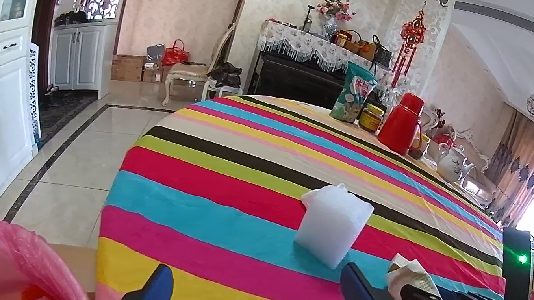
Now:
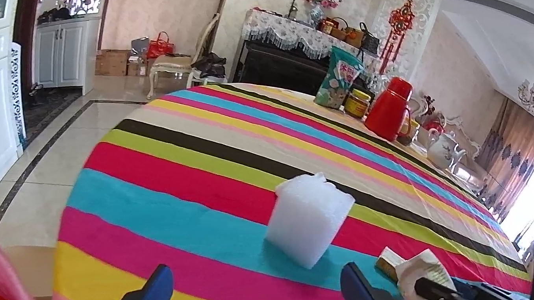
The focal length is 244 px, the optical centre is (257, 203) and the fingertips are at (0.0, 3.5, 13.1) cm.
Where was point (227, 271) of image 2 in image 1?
[264, 268]
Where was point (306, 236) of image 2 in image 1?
[332, 240]
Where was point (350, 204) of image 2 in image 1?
[370, 213]
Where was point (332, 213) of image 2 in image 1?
[356, 220]
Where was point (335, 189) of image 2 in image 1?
[357, 199]
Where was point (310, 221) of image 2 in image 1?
[336, 227]
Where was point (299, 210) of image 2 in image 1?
[327, 217]
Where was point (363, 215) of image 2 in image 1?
[378, 224]
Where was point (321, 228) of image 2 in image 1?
[346, 233]
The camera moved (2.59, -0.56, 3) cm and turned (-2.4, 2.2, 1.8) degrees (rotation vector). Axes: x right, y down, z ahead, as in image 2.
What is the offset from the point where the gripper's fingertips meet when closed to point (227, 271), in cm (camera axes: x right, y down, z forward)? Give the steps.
Same point in image 1: (264, 268)
Lens distortion: too large to triangulate
Depth ≈ 20.9 cm
Right of the camera ≈ -2.6 cm
Down from the camera ≈ 6.0 cm
From the fingertips = (right, down, depth) − fingertips = (-2.6, 6.0, 20.9) − (0.0, 3.5, 13.1) = (-2.6, 2.5, 7.8) cm
Is that point where the fingertips would close? no
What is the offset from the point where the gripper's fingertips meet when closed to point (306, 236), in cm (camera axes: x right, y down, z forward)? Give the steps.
Same point in image 1: (332, 240)
Lens distortion: too large to triangulate
Depth ≈ 21.6 cm
Right of the camera ≈ 4.5 cm
Down from the camera ≈ 3.0 cm
From the fingertips = (right, down, depth) − fingertips = (4.5, 3.0, 21.6) − (0.0, 3.5, 13.1) = (4.5, -0.5, 8.5) cm
Is that point where the fingertips would close? no
